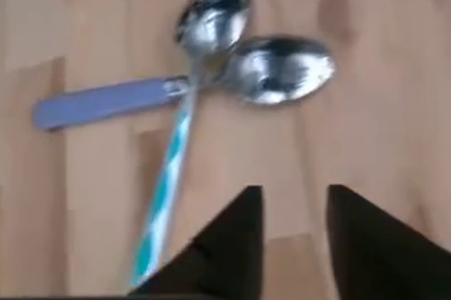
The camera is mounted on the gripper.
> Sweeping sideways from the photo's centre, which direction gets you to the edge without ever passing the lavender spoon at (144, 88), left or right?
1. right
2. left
1.
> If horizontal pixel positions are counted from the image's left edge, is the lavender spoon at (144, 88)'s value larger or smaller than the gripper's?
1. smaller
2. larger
1.
